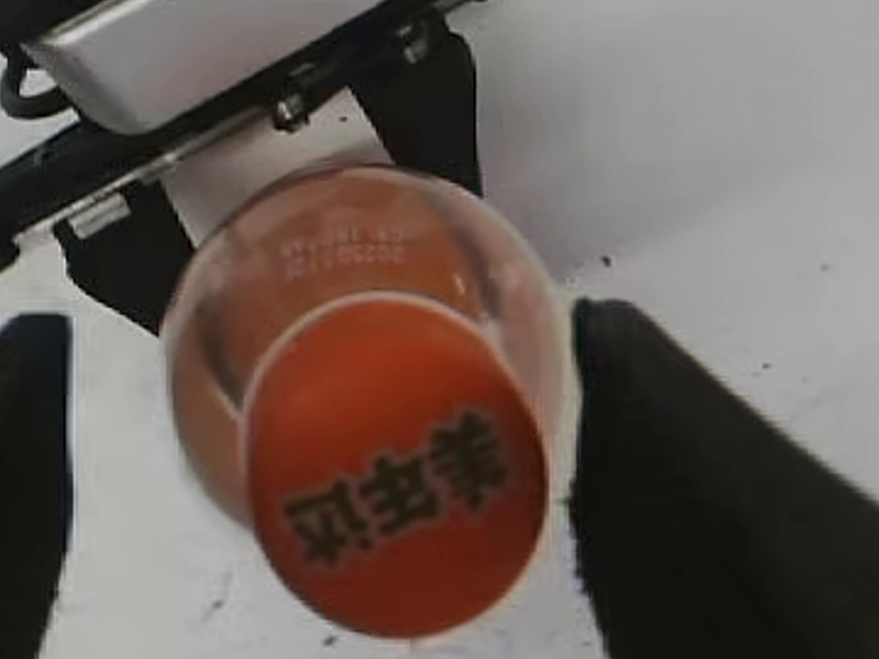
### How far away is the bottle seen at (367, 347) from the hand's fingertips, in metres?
0.008

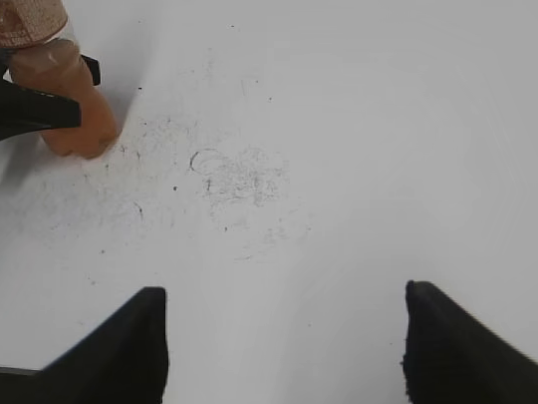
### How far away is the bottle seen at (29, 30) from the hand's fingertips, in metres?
0.318

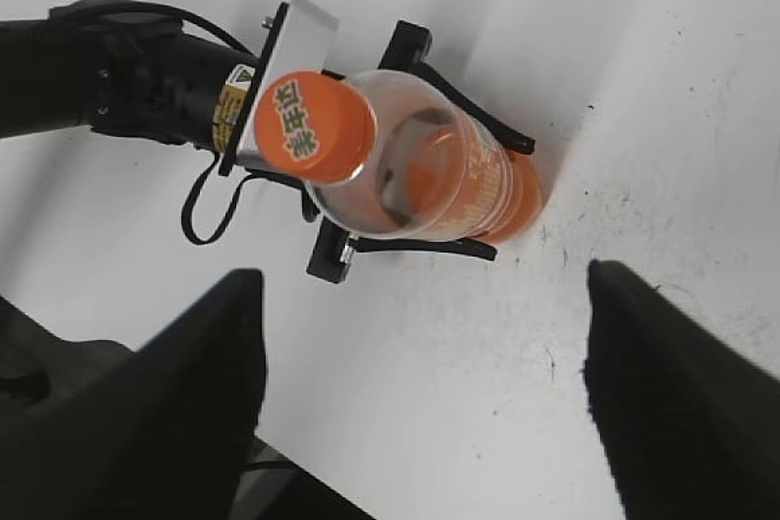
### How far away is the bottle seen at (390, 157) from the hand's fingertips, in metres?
0.090

